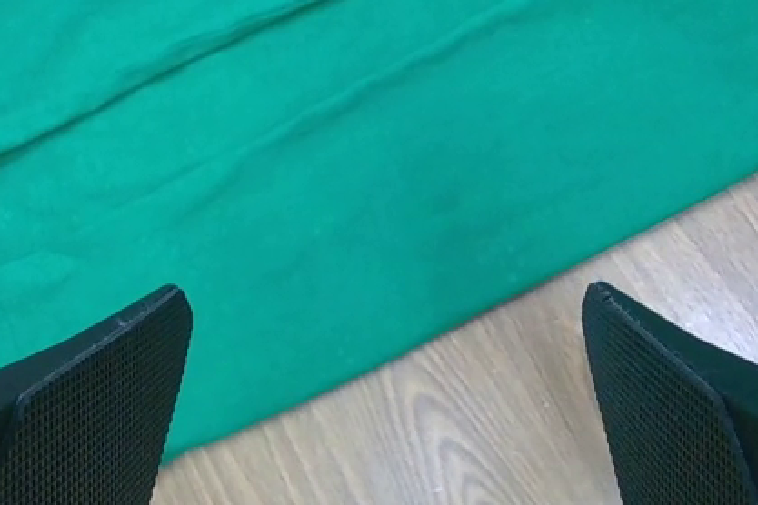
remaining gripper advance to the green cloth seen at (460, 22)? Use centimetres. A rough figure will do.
17 cm
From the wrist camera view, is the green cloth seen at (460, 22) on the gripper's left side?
no
